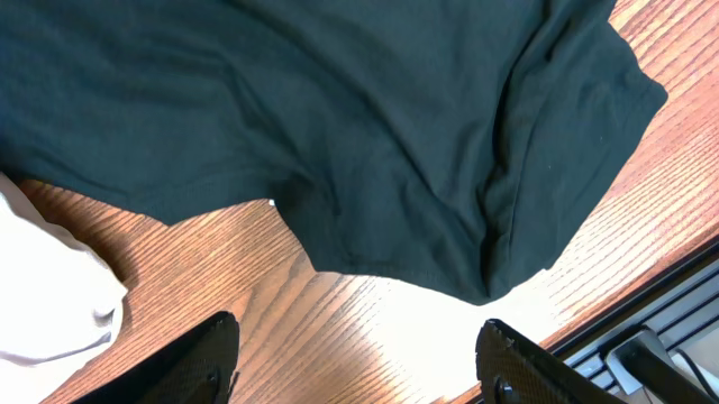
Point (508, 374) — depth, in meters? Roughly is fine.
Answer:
0.08m.
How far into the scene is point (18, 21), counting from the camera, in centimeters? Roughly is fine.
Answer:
23cm.
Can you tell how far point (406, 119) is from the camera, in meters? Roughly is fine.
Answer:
0.26m.
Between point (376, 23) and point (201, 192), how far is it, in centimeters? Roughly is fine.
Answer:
17cm.
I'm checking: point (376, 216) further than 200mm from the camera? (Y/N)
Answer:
Y.
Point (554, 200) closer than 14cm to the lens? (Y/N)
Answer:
N.
